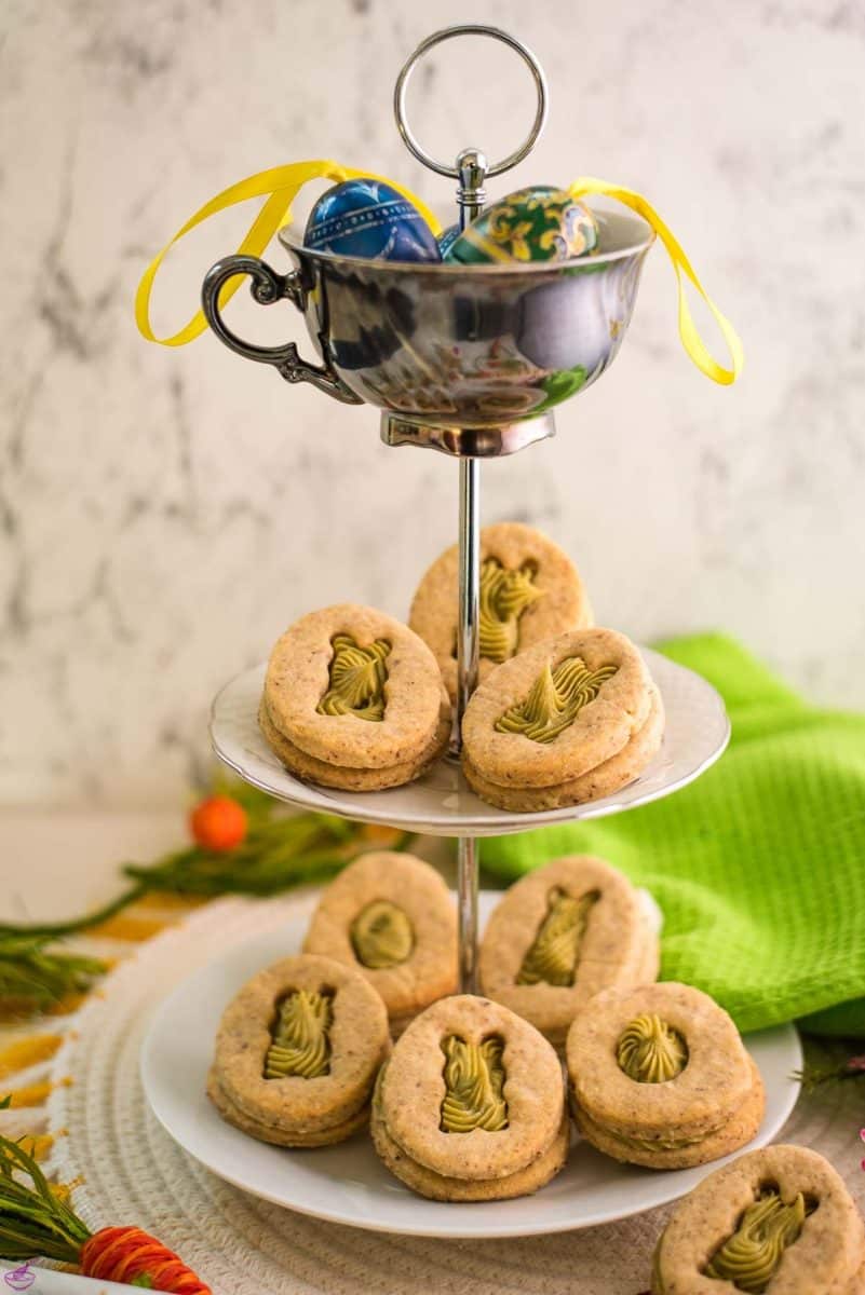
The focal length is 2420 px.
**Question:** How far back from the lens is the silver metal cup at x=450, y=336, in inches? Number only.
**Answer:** 25.3

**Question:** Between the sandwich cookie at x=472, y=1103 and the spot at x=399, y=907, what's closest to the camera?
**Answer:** sandwich cookie at x=472, y=1103

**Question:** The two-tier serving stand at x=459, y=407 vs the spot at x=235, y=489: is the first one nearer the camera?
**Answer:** Yep

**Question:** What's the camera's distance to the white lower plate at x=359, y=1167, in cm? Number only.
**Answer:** 74.5

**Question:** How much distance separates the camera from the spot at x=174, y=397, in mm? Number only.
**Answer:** 964

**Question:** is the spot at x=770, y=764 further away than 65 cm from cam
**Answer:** Yep

